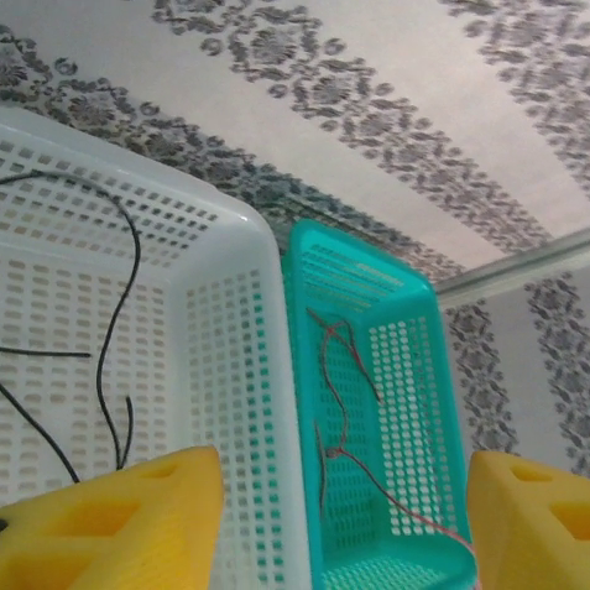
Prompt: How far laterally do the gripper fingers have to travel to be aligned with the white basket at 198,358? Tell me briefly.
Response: Close to 123 millimetres left.

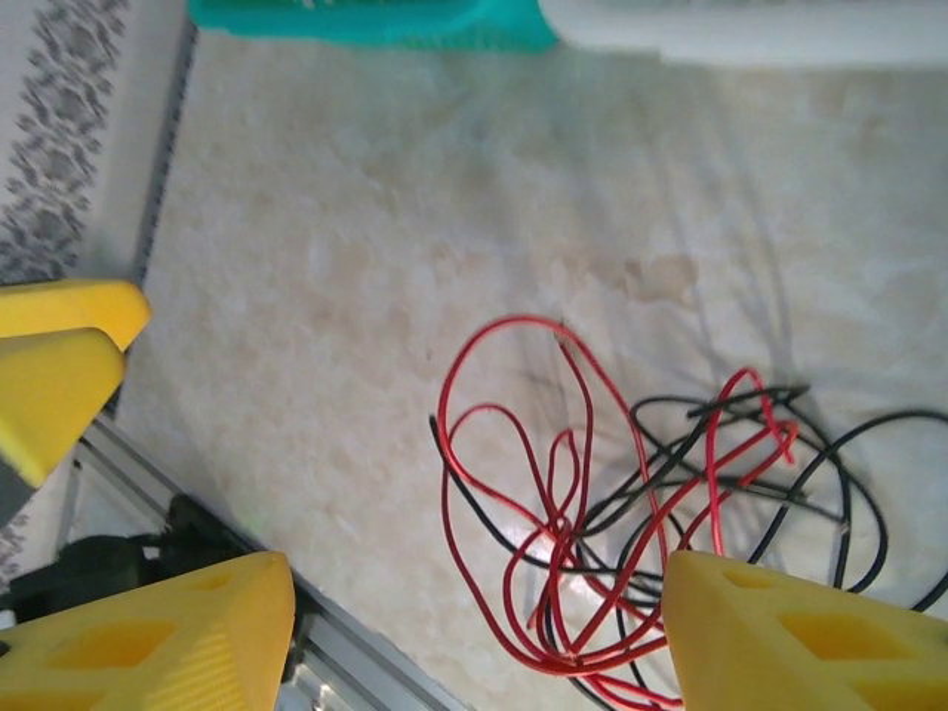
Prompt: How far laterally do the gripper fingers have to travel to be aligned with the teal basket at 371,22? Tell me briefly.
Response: Close to 50 millimetres left.

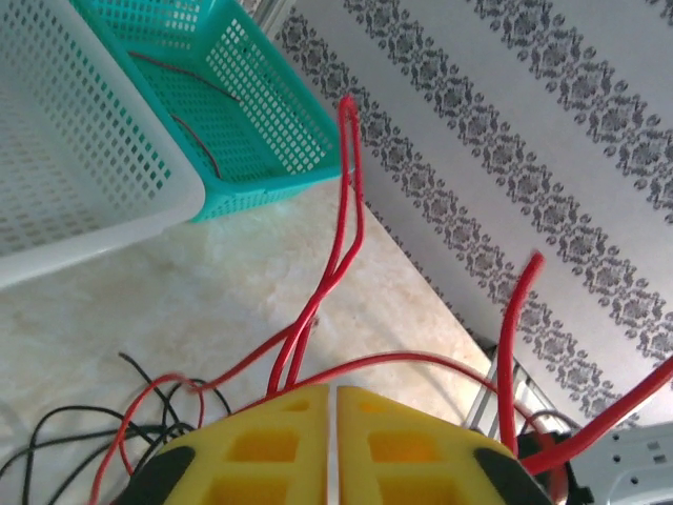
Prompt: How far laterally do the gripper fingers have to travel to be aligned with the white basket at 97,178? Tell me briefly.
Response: Close to 226 millimetres left.

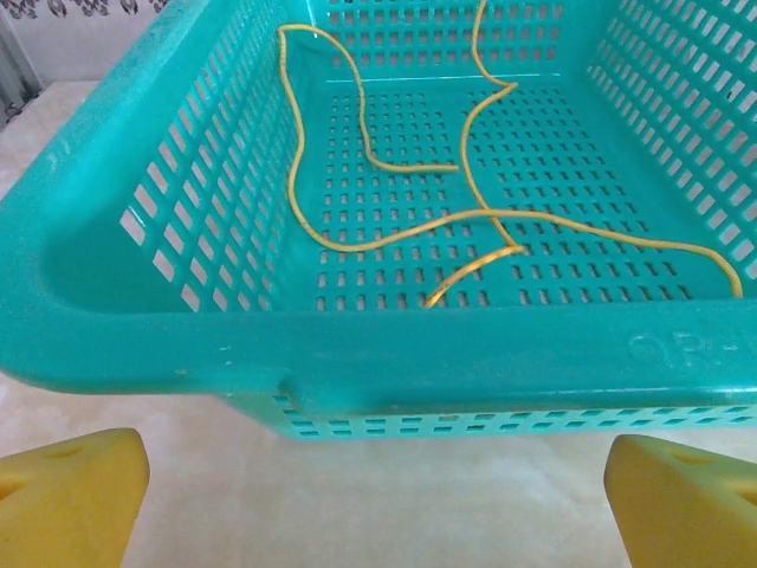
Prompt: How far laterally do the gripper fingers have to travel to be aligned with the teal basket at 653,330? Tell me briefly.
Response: Close to 44 millimetres right.

